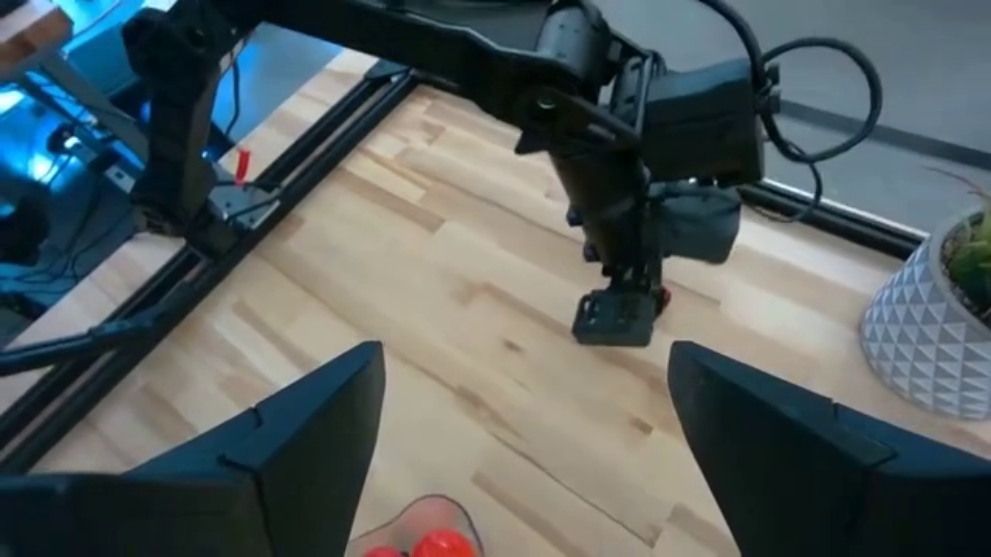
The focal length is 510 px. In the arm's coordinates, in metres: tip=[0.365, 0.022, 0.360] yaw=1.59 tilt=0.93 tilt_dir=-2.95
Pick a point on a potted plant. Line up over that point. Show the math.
Potted plant: pixel (926, 317)
Spot straight below the gripper: (604, 524)
Gap right in the image ≈ 0.246 m
Gap up in the image ≈ 0.121 m
Image right, in the arm's axes = (cos(yaw), sin(yaw)) = (cos(1.59), sin(1.59)) = (-0.019, 1.000)
Image up, in the arm's axes = (-sin(yaw), cos(yaw)) = (-1.000, -0.019)
Move = gap right × image right + gap up × image up = 0.246 × (-0.019, 1.000) + 0.121 × (-1.000, -0.019) = (-0.126, 0.244) m
Target = tip + move = (0.365, 0.022) + (-0.126, 0.244) = (0.239, 0.266) m
Length of the move = √((-0.126)² + 0.244²) = 0.275 m
Already lined up (within 0.02 m)? 0.275 ≥ 0.02, so no
